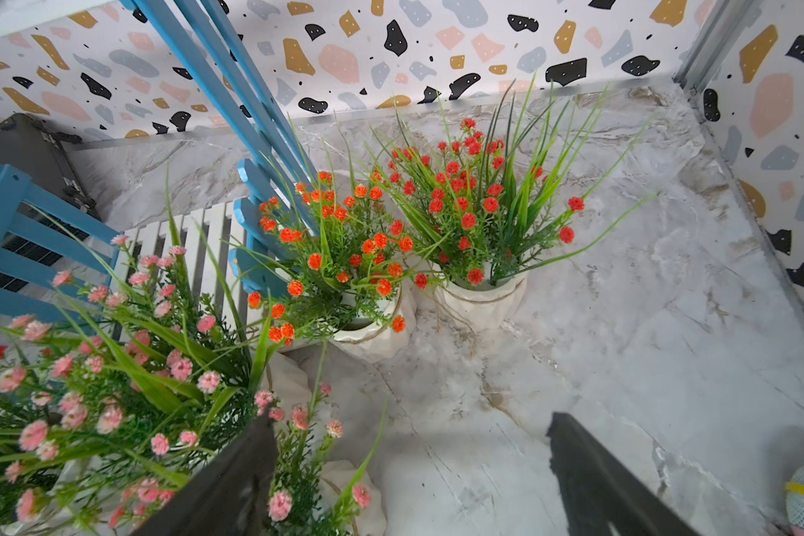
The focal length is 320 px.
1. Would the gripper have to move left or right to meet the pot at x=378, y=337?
left
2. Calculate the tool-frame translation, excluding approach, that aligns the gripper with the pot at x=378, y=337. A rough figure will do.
left by 3 centimeters / down by 9 centimeters
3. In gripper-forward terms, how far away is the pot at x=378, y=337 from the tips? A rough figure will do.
14 centimeters
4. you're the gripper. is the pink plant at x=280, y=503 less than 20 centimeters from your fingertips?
yep
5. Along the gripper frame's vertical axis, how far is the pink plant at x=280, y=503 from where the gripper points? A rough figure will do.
down by 9 centimeters
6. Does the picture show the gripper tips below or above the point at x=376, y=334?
below
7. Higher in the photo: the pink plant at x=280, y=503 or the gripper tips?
the gripper tips
